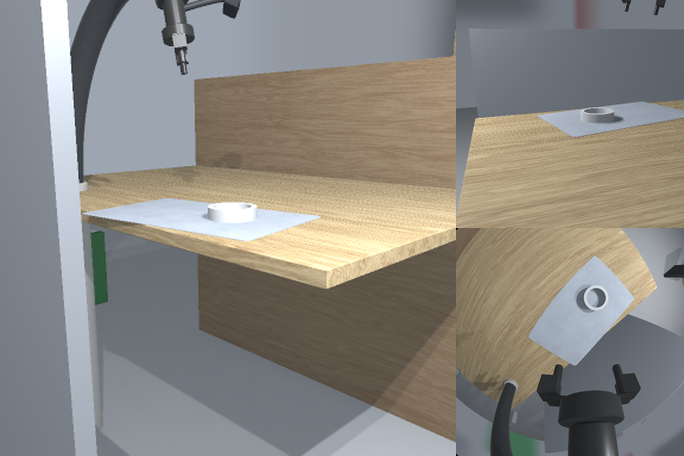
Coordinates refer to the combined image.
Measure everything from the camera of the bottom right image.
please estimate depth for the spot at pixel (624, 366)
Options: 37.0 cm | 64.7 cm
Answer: 64.7 cm
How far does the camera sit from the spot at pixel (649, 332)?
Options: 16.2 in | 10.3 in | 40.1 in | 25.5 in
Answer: 25.5 in
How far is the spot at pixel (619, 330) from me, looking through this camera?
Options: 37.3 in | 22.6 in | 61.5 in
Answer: 37.3 in
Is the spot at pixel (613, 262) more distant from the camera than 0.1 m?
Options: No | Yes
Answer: Yes
